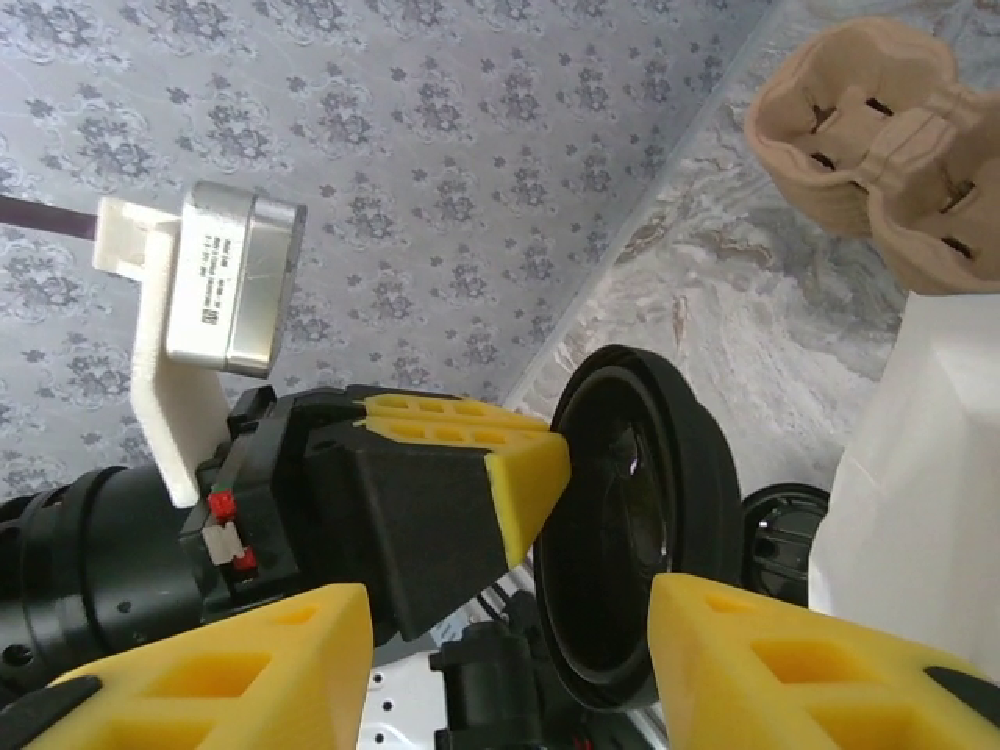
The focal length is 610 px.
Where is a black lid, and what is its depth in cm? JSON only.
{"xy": [627, 491], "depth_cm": 18.9}
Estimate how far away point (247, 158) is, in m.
0.489
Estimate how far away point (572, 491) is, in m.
0.199
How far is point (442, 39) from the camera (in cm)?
52.5
